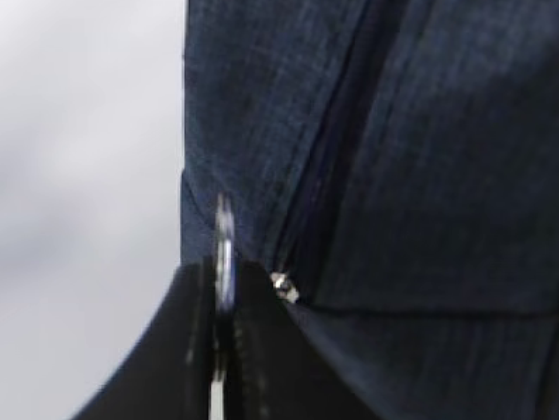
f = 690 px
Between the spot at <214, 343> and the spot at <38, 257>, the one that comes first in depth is the spot at <214, 343>.
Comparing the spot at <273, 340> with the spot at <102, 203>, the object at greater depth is the spot at <102, 203>.
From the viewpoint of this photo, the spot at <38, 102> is 14 in away.
